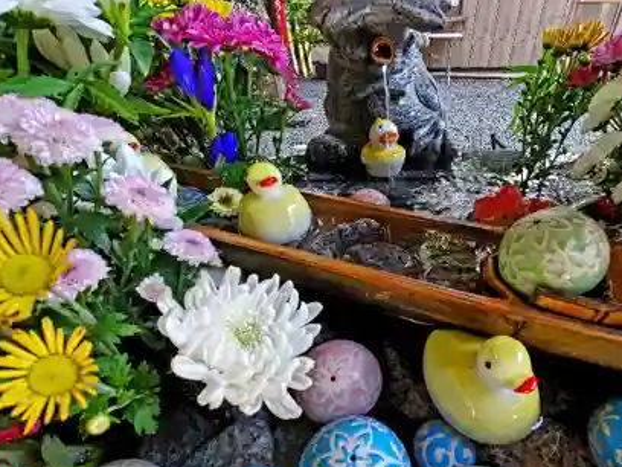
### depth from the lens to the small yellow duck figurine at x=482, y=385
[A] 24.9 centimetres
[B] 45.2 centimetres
B

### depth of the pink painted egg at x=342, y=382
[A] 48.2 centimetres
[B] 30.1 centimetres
A

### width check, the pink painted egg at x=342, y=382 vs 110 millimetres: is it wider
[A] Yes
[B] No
B

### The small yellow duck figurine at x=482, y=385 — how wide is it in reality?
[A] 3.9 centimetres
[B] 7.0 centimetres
B

